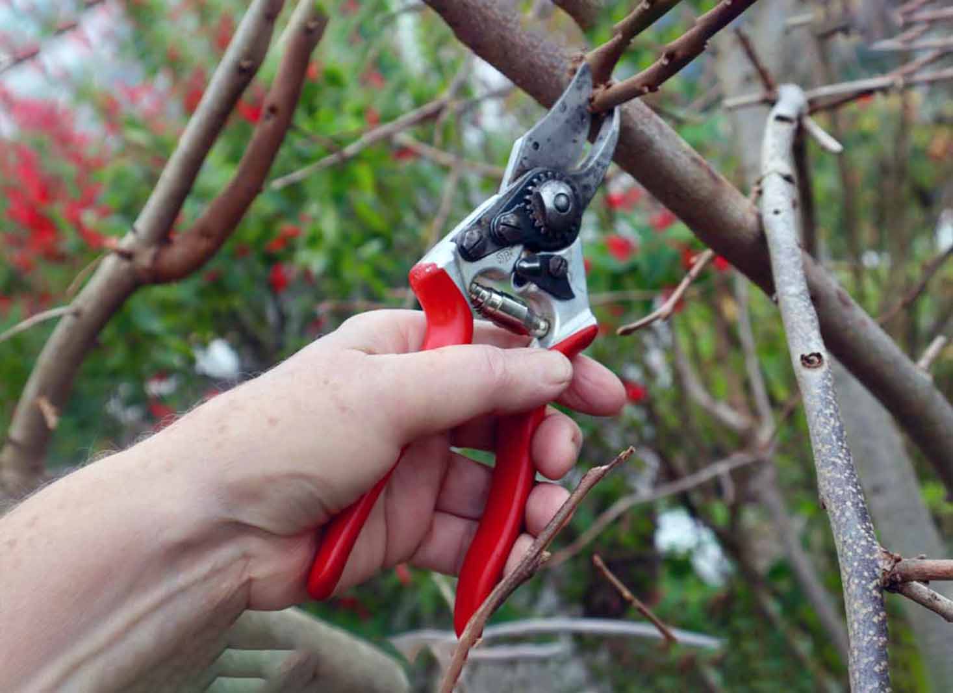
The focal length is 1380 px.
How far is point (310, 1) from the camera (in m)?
0.564
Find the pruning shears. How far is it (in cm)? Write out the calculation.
Location: (527, 306)
Opposite edges: (455, 625), (584, 63)
Size in the image = √((584 - 455)² + (625 - 63)²) = 577 px
True size ≈ 20.5 cm
Distance from the camera = focal length · true size / size in the image = 1380 · 20.5 / 577 = 49.0 cm
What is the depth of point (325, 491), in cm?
45.4
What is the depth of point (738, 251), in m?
0.491
